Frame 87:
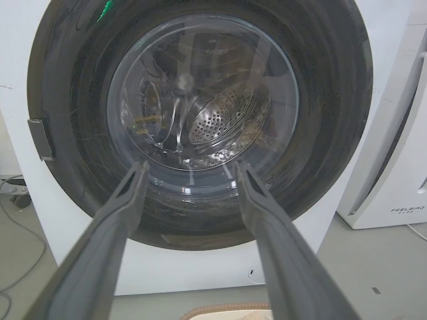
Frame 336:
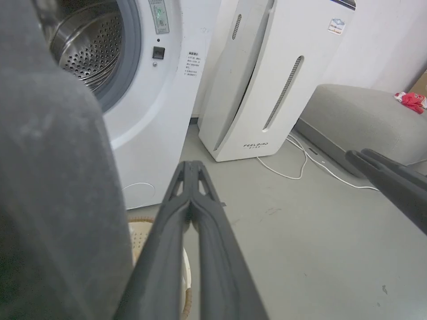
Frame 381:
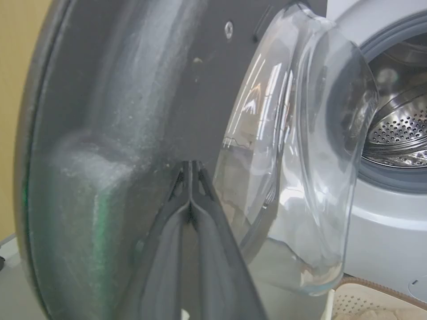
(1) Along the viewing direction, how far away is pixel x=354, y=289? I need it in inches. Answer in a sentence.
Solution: Its depth is about 18.8 inches.
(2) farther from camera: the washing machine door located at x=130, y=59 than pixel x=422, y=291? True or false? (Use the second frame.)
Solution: False.
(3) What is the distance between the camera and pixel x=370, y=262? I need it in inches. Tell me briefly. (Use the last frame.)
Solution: Around 22.7 inches.
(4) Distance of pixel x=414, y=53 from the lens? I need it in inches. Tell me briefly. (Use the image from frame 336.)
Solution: Maybe 63.2 inches.
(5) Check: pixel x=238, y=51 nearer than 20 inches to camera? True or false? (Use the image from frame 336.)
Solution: False.
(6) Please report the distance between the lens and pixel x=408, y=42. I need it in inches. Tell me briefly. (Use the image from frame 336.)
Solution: 59.5 inches.
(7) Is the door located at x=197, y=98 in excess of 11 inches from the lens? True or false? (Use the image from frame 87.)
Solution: True.
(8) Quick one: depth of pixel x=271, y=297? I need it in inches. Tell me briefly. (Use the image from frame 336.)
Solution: 23.5 inches or so.
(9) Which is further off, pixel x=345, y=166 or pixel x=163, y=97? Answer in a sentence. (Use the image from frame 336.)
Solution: Pixel x=345, y=166, it's more distant.
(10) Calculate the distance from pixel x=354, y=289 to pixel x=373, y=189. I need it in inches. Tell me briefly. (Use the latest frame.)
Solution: About 8.5 inches.
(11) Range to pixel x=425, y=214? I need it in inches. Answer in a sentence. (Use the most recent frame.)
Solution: Pixel x=425, y=214 sits about 18.8 inches away.
